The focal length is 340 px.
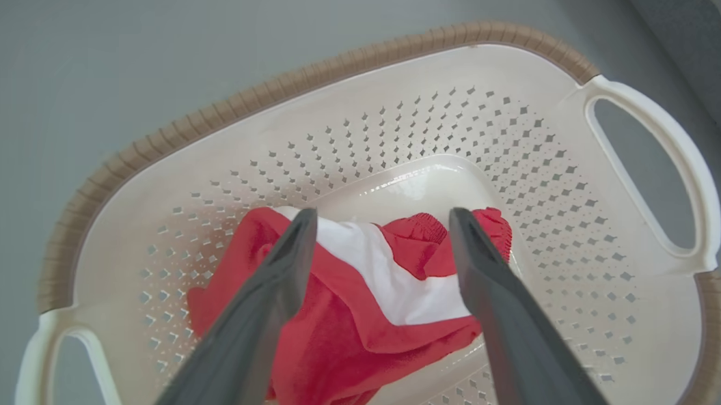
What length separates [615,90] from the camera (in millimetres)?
164

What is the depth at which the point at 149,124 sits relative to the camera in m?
0.31

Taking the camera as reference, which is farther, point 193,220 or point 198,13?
point 198,13

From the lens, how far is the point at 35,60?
31.7 centimetres

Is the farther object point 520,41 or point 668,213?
point 668,213

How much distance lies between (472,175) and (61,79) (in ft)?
1.30

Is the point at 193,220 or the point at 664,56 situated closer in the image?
the point at 193,220

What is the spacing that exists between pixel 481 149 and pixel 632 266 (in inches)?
5.44

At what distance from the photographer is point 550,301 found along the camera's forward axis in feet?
0.81

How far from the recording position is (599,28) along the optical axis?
352 mm

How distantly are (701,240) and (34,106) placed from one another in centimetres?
51.1

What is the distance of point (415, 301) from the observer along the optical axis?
207 millimetres

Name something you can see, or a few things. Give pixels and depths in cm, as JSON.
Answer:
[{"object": "clothing", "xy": [340, 336], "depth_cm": 20.4}]

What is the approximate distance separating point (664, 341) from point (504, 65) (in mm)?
182

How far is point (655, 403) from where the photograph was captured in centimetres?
14.2

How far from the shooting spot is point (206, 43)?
1.079 feet

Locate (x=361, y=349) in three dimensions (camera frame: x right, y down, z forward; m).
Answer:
(0.001, 0.090, 0.201)

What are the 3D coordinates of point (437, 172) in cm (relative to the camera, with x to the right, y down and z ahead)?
(7.5, -2.9, 31.3)
